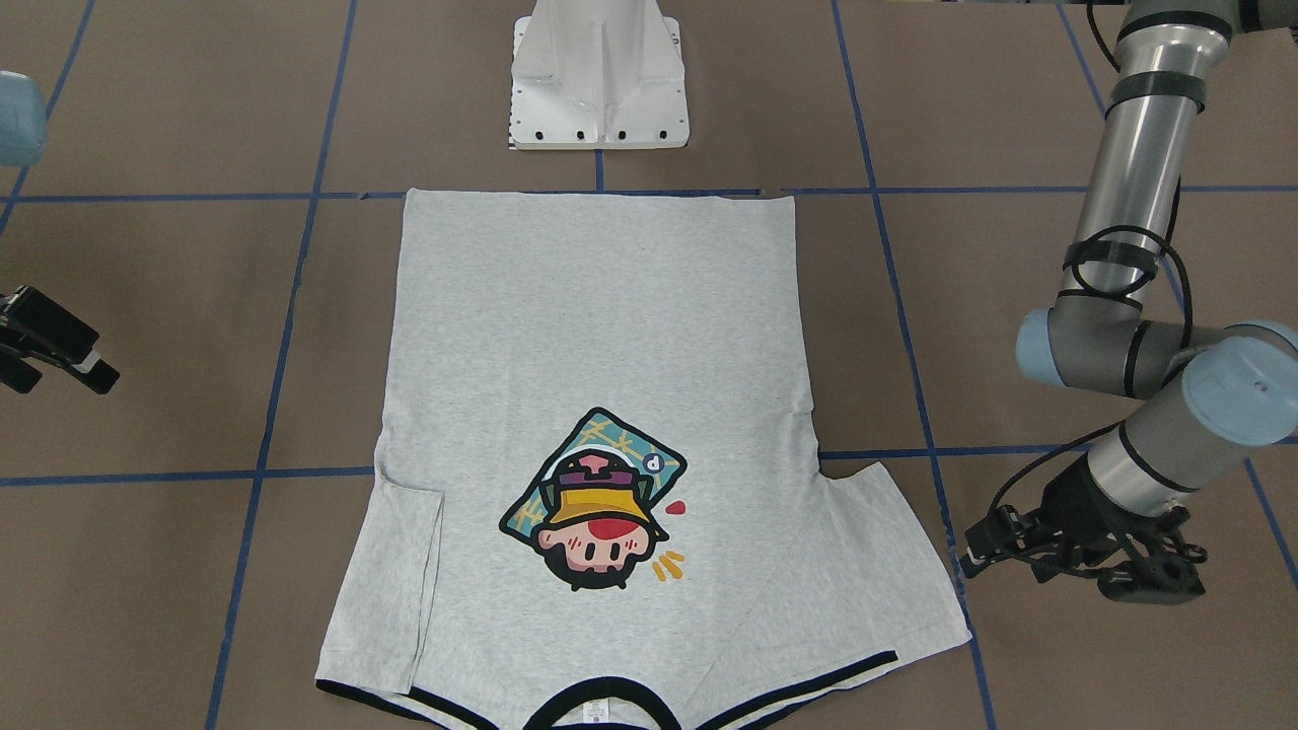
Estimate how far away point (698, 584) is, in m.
0.778
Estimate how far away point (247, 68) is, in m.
1.071
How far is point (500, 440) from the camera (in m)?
0.832
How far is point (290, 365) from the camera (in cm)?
87.0
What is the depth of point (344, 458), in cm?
82.0
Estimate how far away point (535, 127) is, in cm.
102.1
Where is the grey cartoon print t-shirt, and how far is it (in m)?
(600, 495), 0.811 m
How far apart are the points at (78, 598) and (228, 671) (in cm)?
19.0
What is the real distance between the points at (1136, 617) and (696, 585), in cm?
49.3
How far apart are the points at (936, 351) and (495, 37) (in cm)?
83.0
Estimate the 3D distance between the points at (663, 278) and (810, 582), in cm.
42.5
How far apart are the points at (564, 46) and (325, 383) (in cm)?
55.8
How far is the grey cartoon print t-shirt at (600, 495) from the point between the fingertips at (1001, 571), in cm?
43.8
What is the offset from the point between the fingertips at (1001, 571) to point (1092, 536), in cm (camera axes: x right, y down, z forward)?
2.1, -6.4, -11.8
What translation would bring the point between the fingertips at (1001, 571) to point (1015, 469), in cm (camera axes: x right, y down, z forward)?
7.4, -9.0, 11.4
